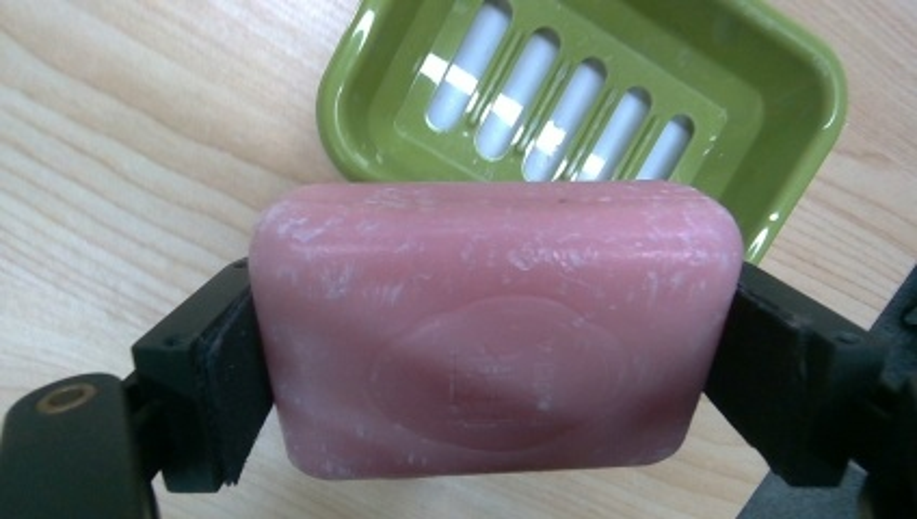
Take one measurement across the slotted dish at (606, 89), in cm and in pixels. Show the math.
Physical size ~ 13.1 cm
Opposite edges: (337, 45), (828, 146)
Size in pixels = sqrt((828 - 337)**2 + (146 - 45)**2) = 501 px
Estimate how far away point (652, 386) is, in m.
0.074
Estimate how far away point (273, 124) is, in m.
0.145
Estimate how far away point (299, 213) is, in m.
0.065
